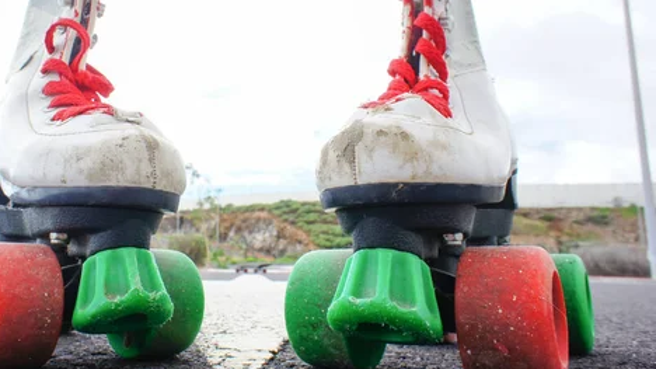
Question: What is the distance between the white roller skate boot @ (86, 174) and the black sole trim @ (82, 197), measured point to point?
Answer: roughly 1.2 cm

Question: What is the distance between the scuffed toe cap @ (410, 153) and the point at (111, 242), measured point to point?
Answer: roughly 16.4 cm

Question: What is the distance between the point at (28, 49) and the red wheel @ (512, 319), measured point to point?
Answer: roughly 35.7 cm

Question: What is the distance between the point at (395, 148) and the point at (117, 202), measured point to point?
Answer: roughly 15.0 cm

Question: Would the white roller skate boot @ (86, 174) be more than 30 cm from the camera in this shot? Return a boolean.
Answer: True

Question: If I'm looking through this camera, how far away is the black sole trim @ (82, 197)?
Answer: It's 50.5 cm away.

